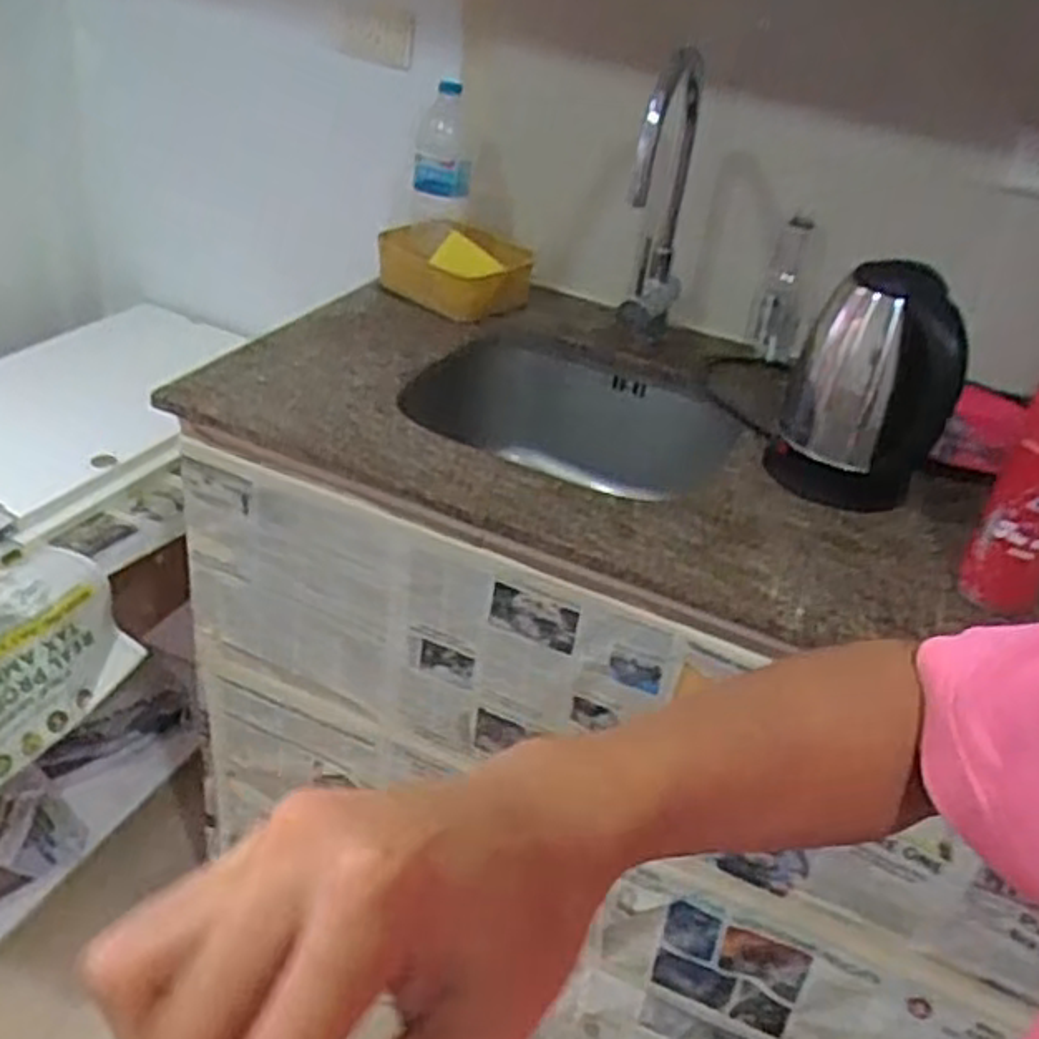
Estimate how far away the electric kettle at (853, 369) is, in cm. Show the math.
Opposite edges: (929, 266), (820, 504)
Actual size ≈ 27.8 cm
Size in pixels = sqrt((929 - 820)^2 + (504 - 266)^2) = 262 px
Focal length ≈ 1040 px
Depth = focal length * actual size / size in pixels = 1040 * 27.8 / 262 = 110.4 cm
